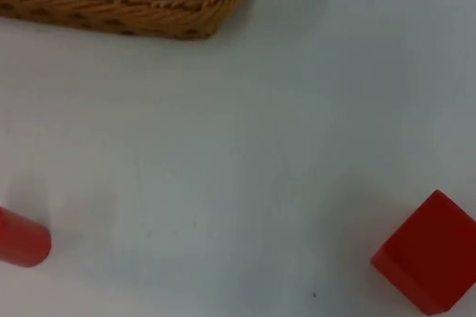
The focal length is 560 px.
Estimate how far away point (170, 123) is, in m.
0.386
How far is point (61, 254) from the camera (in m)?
0.368
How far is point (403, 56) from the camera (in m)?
0.392
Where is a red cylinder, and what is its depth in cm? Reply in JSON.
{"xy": [16, 238], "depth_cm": 32.5}
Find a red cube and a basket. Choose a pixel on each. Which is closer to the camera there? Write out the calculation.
Red cube: pixel (438, 252), depth: about 31.0 cm
Basket: pixel (130, 15), depth: about 35.2 cm
Compare the depths: 31.0 < 35.2
Closer: red cube
